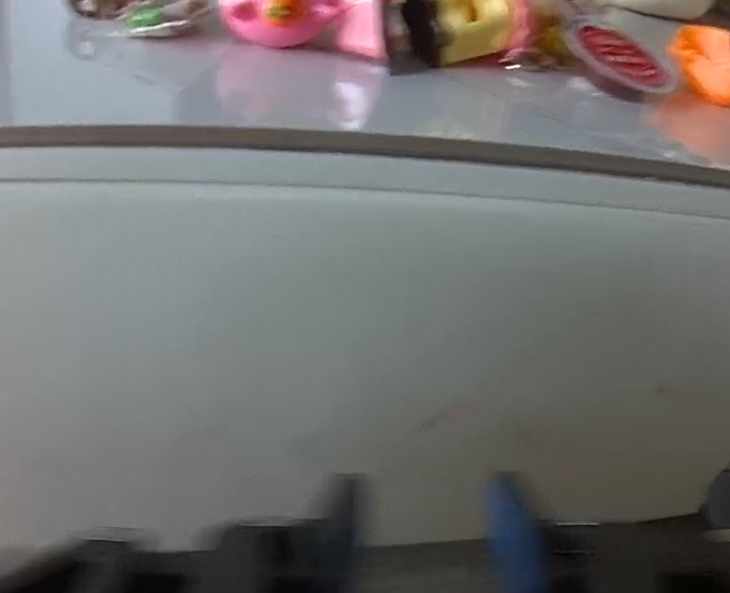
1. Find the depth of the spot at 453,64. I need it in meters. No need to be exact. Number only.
0.31
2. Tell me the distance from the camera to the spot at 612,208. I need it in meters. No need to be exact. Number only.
0.27
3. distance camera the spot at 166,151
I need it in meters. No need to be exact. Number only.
0.23
